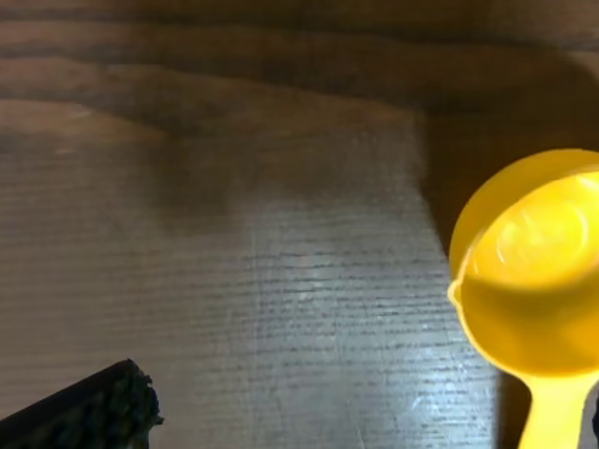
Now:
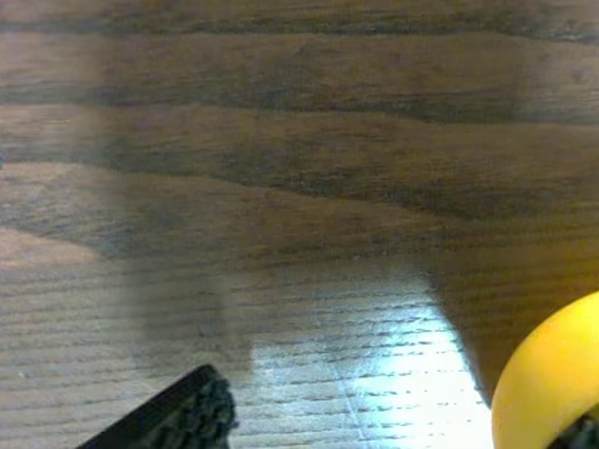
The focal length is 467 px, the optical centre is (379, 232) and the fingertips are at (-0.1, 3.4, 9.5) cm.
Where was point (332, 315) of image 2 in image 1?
[335, 188]
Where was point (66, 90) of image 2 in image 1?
[156, 13]
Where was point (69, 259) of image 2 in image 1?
[148, 139]
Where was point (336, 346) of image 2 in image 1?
[338, 213]
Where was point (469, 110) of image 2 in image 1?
[436, 35]
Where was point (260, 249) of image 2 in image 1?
[285, 134]
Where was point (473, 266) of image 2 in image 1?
[439, 150]
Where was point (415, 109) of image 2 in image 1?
[399, 33]
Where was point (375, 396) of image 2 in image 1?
[365, 254]
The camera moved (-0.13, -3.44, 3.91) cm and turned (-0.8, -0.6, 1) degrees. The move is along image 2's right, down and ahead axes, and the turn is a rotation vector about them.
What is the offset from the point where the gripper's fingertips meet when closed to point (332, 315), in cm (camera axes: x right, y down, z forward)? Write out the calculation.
Match in image 1: (335, 188)
Lens distortion: small
Corrected for the turn = (335, 188) rotated by (0.8, 0.6, -1) degrees = (339, 182)
Shift in y = 182 - 315 = -133 px
Pixels from centre = 182 - 232 = -50 px
Depth = (focal length * move down - pixels from centre * move ahead) / shift = (467 * (-3.44) - (-50) * 3.91) / (-133) = (-1606.48 - (-195.5)) / (-133) = -1410.98 / (-133) = 10.6 cm
Right of the camera = (x - centre x) * depth / focal length = (332 - 379) * 10.6 / 467 = -1.1 cm
Down from the camera = (y - centre y) * depth / focal length = (315 - 232) * 10.6 / 467 = 1.9 cm
From the fingertips = (right, down, depth) - fingertips = (-1.1, 1.9, 10.6) - (-0.1, 3.4, 9.5) = (-1.0, -1.5, 1.1) cm
If I closed now, would that point be between the fingertips? no
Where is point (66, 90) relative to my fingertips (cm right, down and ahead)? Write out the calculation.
Match in image 1: (156, 13)
Lens distortion: small
Corrected for the turn = (156, 13) rotated by (0.8, 0.6, -1) degrees = (157, 10)
Shift in x = 157 - 66 = 91 px
Pixels from centre = 157 - 379 = -222 px
Depth = (focal length * move right - pixels from centre * move ahead) / shift = (467 * (-0.13) - (-222) * 3.91) / 91 = (-60.71 - (-868.02)) / 91 = 807.31 / 91 = 8.9 cm
Right of the camera = (x - centre x) * depth / focal length = (66 - 379) * 8.9 / 467 = -6.0 cm
Down from the camera = (y - centre y) * depth / focal length = (90 - 232) * 8.9 / 467 = -2.7 cm
From the fingertips = (right, down, depth) - fingertips = (-6.0, -2.7, 8.9) - (-0.1, 3.4, 9.5) = (-5.9, -6.1, -0.6) cm
If I closed now, would that point be between the fingertips? no
